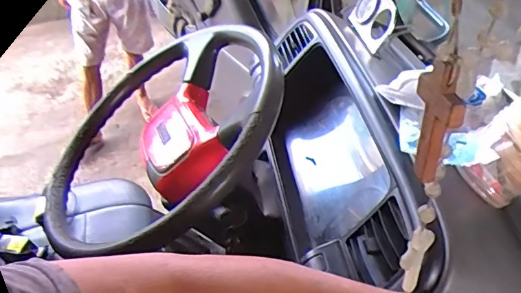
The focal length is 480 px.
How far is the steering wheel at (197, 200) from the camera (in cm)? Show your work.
Edge pixels: (57, 250), (272, 45)
True size ≈ 42.5 cm
Apparent size = √((272 - 57)² + (250 - 45)²) = 297 px
Distance = focal length × true size / apparent size = 480 × 42.5 / 297 = 68.7 cm
